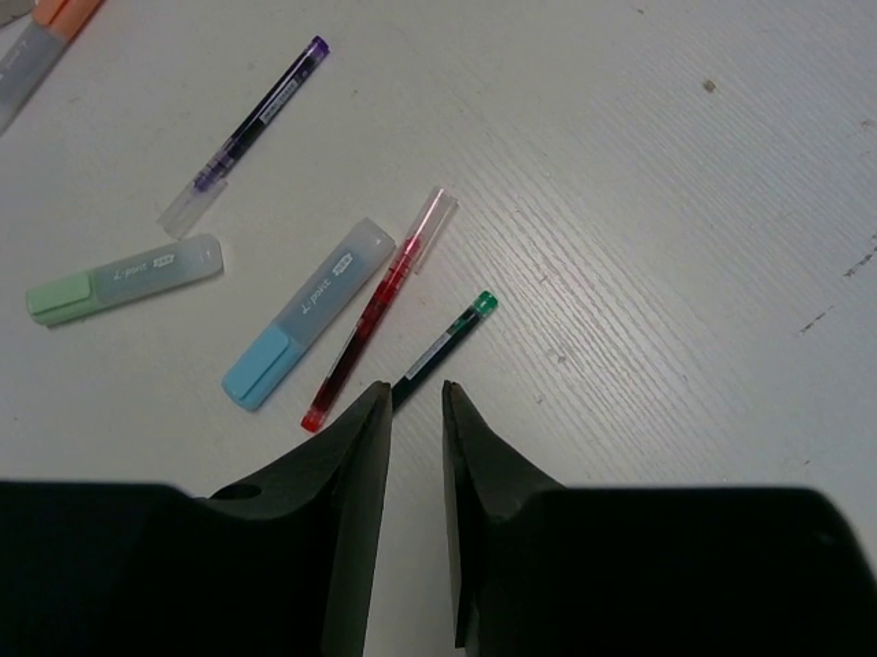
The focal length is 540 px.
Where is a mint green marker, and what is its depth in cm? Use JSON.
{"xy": [181, 263], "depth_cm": 29.5}
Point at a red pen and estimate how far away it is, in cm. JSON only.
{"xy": [440, 208], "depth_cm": 28.1}
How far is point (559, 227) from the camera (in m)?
0.27
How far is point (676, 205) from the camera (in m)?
0.26
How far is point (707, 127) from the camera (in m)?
0.27
